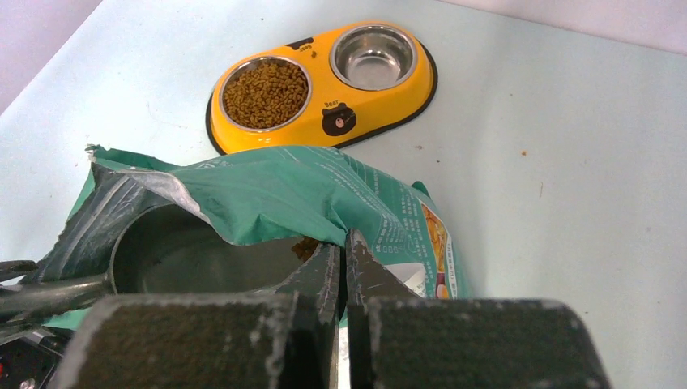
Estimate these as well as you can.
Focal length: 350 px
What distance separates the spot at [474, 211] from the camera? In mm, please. 478 mm
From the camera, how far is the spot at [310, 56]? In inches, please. 21 in
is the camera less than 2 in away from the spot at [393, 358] Yes
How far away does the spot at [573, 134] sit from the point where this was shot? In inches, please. 20 in
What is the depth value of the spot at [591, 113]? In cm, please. 53 cm
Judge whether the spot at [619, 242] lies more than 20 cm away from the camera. Yes
